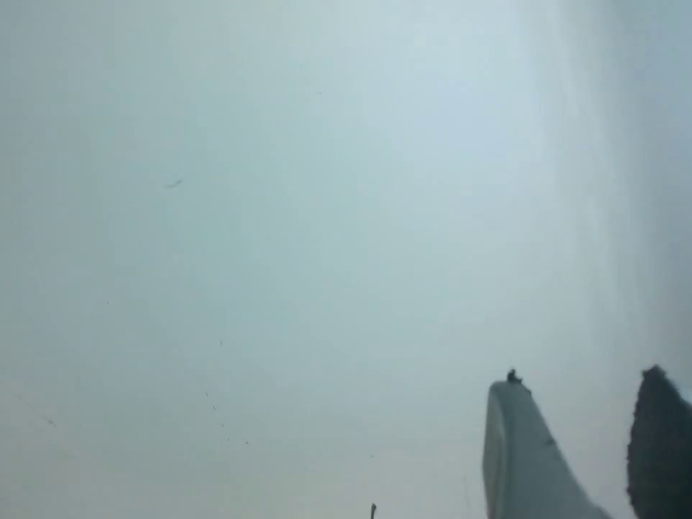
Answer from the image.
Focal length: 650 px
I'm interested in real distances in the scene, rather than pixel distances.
- d(the spot at pixel x=12, y=24, the spot at pixel x=200, y=75): 7.9 centimetres
- estimated depth of the spot at pixel x=12, y=24: 26.6 centimetres
- depth reading for the spot at pixel x=584, y=32: 35.6 centimetres
